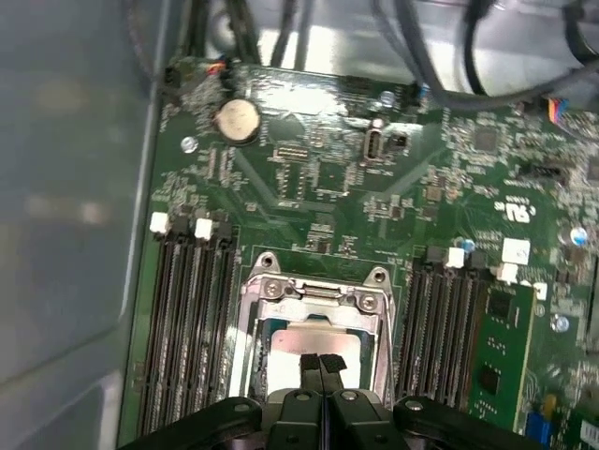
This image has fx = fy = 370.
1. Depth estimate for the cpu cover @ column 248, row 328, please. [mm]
The cpu cover @ column 248, row 328 appears at a camera distance of 182 millimeters.
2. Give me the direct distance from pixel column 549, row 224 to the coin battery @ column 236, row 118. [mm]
Measured in 3D, the distance from pixel column 549, row 224 to the coin battery @ column 236, row 118 is 164 millimeters.
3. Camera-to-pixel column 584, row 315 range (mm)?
The camera sees pixel column 584, row 315 at a depth of 183 millimeters.
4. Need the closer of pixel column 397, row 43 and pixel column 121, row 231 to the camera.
Between pixel column 397, row 43 and pixel column 121, row 231, the one that comes first in depth is pixel column 121, row 231.
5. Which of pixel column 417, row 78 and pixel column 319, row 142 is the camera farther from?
Of pixel column 417, row 78 and pixel column 319, row 142, the more distant from the viewpoint is pixel column 319, row 142.
